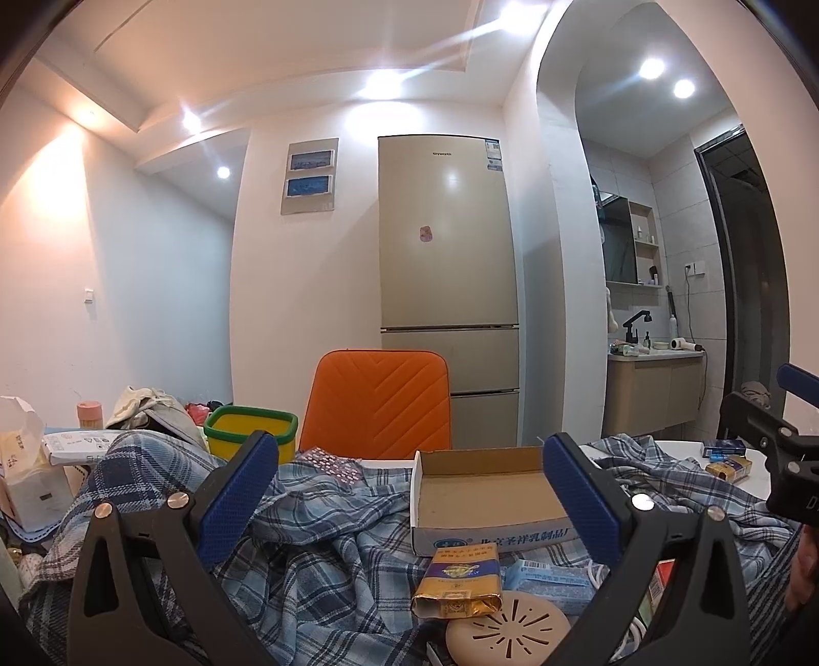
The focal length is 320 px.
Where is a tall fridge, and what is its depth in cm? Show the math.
Location: (445, 227)
Edges: (381, 293), (516, 290)
Span in the image = √((516 - 381)² + (293 - 290)²) = 135 px
Physical span ≈ 50.9 cm
Depth = focal length × physical span / span in the image = 320 × 50.9 / 135 = 120.7 cm
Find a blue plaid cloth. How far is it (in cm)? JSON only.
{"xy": [322, 572], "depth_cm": 21.4}
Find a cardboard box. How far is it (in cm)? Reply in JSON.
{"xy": [481, 496], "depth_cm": 36.8}
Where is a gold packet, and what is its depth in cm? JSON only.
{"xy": [461, 579], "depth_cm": 16.8}
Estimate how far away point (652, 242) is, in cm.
161.3
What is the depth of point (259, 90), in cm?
134.5
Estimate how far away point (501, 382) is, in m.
1.15
